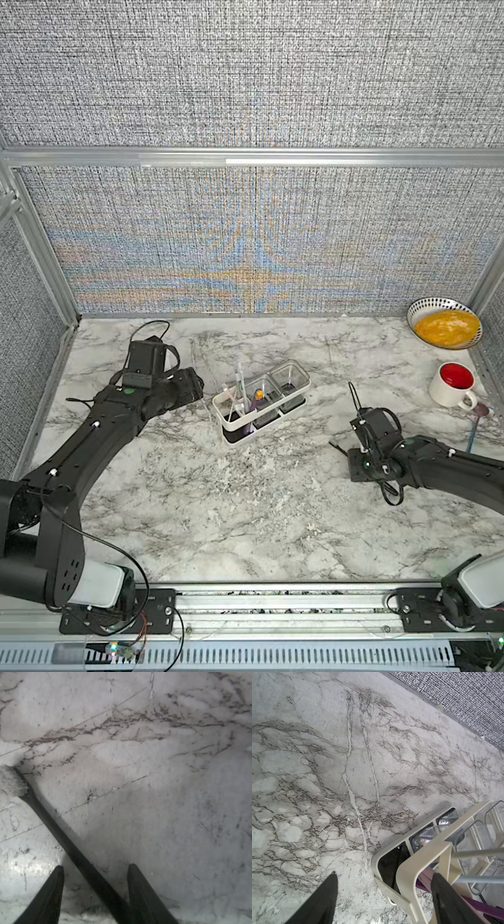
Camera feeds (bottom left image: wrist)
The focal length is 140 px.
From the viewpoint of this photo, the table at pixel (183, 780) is 10.2 centimeters away.
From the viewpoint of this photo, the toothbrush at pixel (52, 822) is 8.7 centimeters away.
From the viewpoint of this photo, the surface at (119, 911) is 9.5 centimeters away.
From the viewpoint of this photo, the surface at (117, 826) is 9.5 centimeters away.
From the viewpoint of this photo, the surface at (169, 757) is 10.0 centimeters away.
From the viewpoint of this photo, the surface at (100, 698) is 8.9 centimeters away.
